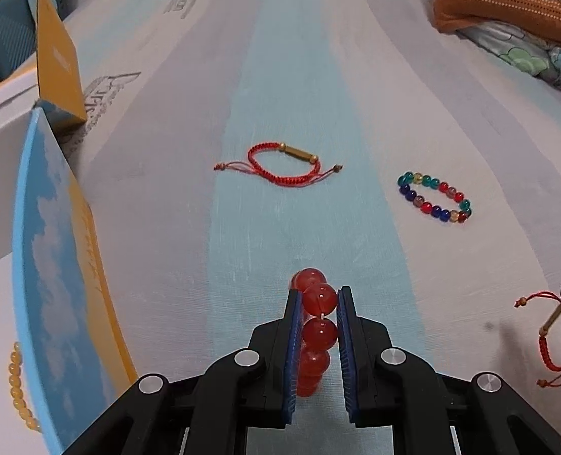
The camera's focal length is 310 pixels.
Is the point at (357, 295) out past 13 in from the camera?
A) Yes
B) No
B
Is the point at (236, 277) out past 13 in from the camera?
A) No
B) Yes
A
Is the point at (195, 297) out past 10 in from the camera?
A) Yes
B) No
B
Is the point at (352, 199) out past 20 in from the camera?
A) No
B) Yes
A
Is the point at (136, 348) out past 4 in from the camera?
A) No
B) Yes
B
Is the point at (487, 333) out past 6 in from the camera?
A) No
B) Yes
B
